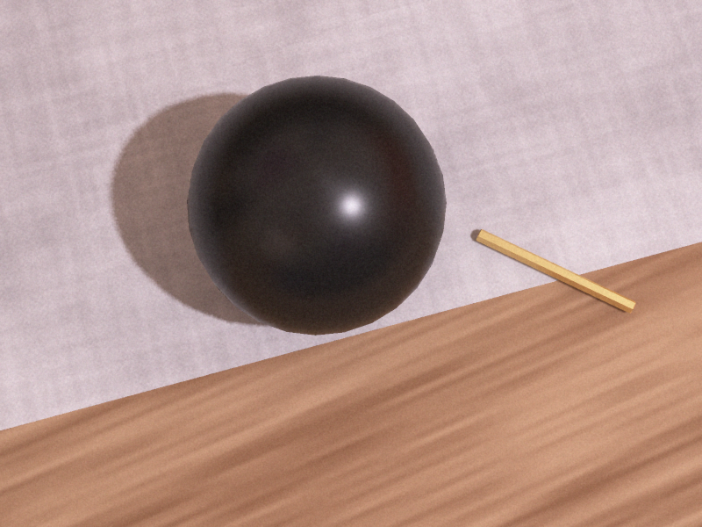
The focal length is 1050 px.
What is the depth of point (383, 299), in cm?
25.8
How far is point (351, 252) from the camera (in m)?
0.244
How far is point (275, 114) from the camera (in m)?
0.249
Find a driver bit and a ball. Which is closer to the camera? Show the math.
Driver bit: at (555, 270), depth ≈ 30.0 cm
Ball: at (316, 205), depth ≈ 24.1 cm
Depths: 24.1 < 30.0
Answer: ball
